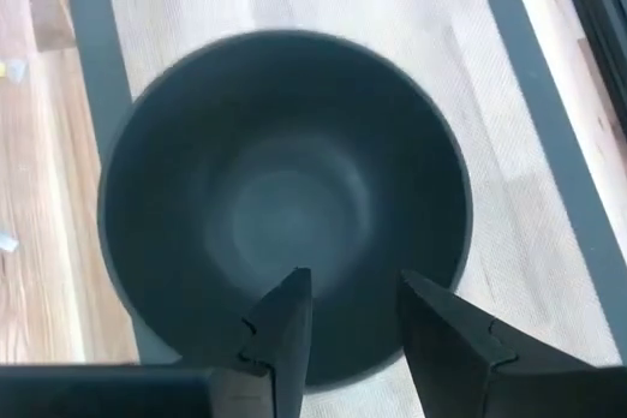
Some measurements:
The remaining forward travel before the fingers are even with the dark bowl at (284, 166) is 114 mm.
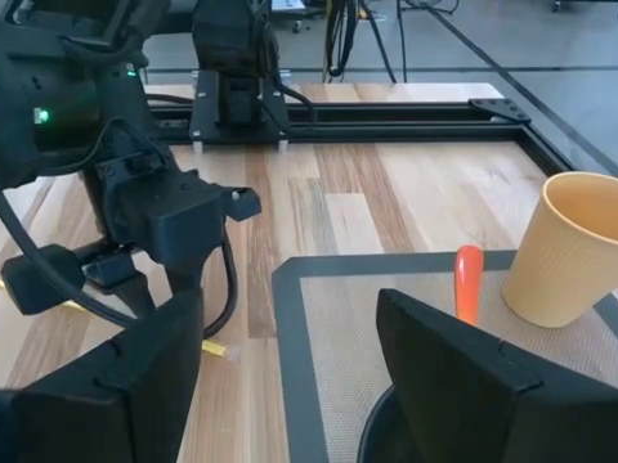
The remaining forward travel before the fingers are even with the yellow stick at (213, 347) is 175 mm.
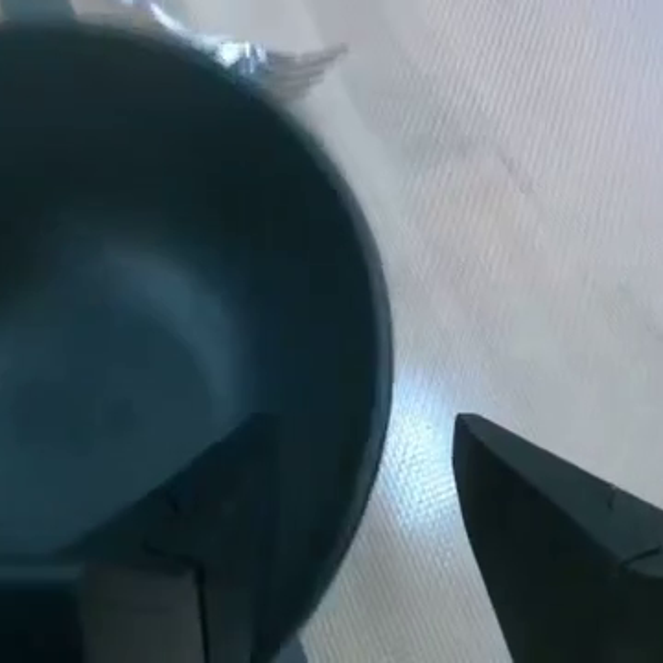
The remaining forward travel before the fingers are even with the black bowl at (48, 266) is 52 mm.
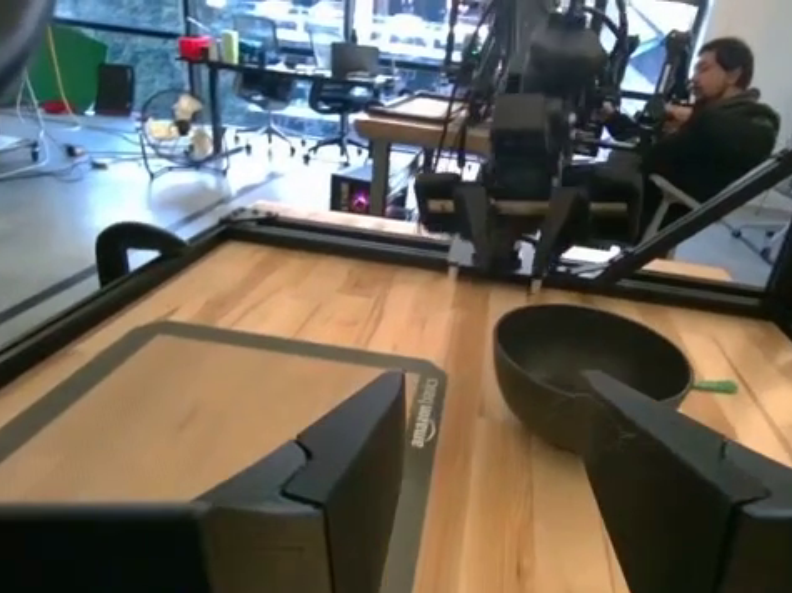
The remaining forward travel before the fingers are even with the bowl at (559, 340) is 339 mm.
